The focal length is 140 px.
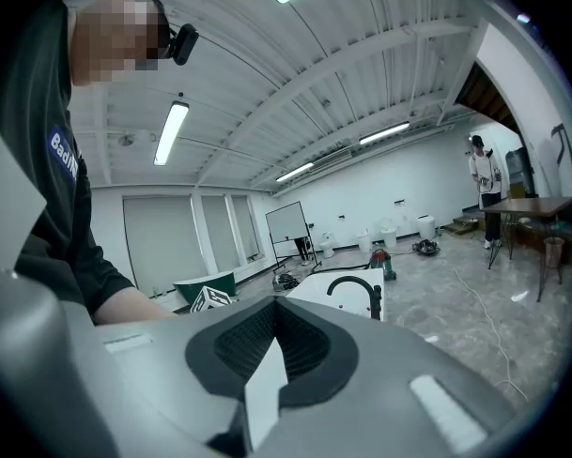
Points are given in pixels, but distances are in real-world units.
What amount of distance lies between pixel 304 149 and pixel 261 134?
1282mm

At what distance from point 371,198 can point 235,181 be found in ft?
13.671

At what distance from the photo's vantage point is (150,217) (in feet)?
7.839

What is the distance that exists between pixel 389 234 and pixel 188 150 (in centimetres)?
485.3

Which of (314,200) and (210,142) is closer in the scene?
(210,142)

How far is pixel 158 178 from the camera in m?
2.309

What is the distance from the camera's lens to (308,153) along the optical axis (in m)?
3.218

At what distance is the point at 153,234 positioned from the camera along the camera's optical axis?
240.4 centimetres

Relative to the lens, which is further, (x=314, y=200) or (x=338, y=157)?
(x=314, y=200)

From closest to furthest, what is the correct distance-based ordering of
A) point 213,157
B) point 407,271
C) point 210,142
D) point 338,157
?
1. point 407,271
2. point 210,142
3. point 213,157
4. point 338,157

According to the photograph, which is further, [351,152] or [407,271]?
[351,152]

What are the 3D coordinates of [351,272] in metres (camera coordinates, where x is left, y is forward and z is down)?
(-0.650, 1.304, 0.431)

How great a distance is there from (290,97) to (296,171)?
7.379 ft

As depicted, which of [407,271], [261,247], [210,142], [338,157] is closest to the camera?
[407,271]

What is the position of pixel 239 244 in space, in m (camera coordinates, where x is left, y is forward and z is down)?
(1.370, 4.076, 0.466)

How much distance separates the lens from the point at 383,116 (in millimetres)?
2124

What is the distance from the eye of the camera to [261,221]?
4888 millimetres

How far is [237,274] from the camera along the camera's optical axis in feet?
12.213

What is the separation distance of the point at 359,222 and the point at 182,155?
16.061 feet

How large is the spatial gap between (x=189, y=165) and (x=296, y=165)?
2.919 metres

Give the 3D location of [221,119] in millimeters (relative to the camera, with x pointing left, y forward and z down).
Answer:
(972, 1704, -1671)

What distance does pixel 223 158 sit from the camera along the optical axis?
2420 millimetres

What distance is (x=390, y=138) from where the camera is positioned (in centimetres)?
323.3
